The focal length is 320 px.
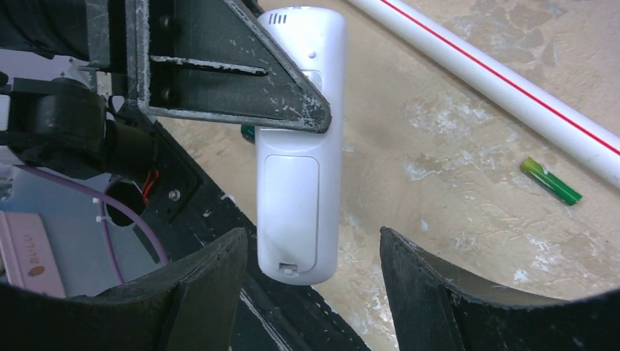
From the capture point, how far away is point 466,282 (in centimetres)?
8.2

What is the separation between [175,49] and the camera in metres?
0.14

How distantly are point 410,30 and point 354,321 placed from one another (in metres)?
0.26

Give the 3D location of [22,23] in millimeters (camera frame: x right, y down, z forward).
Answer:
(-142, -75, 152)

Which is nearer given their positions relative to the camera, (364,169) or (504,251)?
(504,251)

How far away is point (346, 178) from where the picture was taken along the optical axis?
0.30m

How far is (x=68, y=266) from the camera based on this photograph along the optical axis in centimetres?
45.1

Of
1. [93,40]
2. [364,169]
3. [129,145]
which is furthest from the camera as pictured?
[129,145]

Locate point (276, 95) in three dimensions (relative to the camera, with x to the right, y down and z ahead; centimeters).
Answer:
(-1.7, -3.7, 13.9)

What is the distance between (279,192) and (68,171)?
0.936 ft

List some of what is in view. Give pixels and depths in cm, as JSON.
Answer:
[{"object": "white remote control", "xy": [300, 168], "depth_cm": 15.3}]

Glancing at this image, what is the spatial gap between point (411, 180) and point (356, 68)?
12.6 centimetres

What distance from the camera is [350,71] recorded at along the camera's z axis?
31.8 centimetres

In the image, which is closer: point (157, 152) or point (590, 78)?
point (590, 78)

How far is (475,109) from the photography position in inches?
10.36

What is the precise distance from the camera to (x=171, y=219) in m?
0.38

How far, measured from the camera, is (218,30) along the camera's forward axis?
0.14 meters

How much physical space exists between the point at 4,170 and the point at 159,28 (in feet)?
2.12
